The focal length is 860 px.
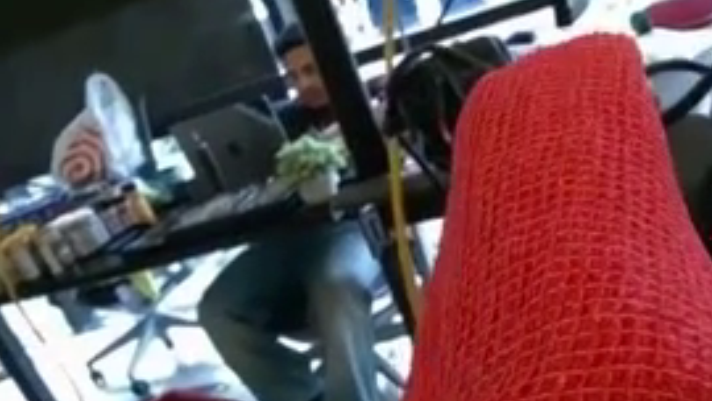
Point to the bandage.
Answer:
[597,267]

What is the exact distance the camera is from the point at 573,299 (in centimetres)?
10.1

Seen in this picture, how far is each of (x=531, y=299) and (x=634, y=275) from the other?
1.3cm

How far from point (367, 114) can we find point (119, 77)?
269.1 centimetres

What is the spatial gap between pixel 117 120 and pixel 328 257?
1372 millimetres

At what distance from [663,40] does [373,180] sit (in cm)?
41.8

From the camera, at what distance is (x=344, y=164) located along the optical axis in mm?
1921

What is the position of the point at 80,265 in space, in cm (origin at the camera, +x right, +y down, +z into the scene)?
(-66.9, 16.6, 221.7)

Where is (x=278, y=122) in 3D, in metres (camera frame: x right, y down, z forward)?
(-0.189, -0.193, 2.275)

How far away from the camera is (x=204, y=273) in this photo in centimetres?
316.6

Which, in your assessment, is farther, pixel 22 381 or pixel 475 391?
pixel 22 381

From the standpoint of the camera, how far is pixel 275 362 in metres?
2.509

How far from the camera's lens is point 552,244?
0.370 ft

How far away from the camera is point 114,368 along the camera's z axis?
363.7 cm

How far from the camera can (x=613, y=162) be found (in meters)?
0.128

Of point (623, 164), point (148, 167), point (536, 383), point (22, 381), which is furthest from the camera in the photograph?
point (148, 167)

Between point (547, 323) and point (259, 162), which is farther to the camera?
point (259, 162)

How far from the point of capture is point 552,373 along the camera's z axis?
9.1 centimetres
